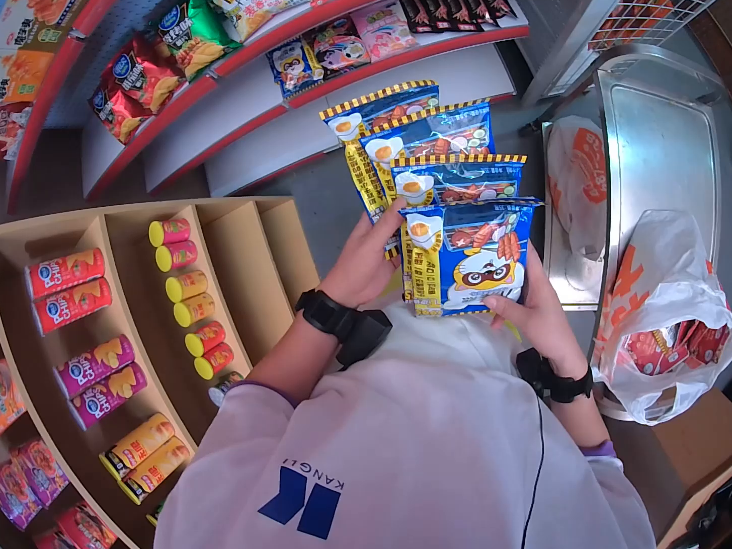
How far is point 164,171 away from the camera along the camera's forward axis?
2.808ft

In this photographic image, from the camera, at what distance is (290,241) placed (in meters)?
1.255

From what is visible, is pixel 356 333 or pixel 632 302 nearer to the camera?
pixel 356 333

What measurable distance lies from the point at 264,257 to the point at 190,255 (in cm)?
34.3

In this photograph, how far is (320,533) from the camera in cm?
14.0

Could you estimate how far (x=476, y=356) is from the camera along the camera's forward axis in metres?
0.323

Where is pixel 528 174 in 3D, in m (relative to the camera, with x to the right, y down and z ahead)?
(0.655, -0.404, 1.080)

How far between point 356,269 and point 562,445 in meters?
0.263

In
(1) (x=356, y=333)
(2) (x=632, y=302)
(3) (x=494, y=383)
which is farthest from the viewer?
(2) (x=632, y=302)

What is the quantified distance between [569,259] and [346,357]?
3.092ft

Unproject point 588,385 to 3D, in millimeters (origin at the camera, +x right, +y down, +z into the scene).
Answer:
(245, 125, 260)

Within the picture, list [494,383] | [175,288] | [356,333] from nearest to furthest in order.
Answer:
[494,383] → [356,333] → [175,288]

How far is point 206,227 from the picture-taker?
103.1cm

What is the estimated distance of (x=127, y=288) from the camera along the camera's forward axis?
985mm

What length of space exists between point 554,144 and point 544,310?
2.644 ft

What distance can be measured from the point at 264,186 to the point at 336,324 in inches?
45.27

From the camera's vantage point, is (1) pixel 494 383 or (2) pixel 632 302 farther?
(2) pixel 632 302

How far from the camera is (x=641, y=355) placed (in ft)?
1.487

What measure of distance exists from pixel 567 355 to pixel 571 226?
0.784 m

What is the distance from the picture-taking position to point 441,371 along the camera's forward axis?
0.276 meters

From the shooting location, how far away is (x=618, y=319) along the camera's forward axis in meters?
0.423

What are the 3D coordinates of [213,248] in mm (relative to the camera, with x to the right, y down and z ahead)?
(-572, -97, 1059)
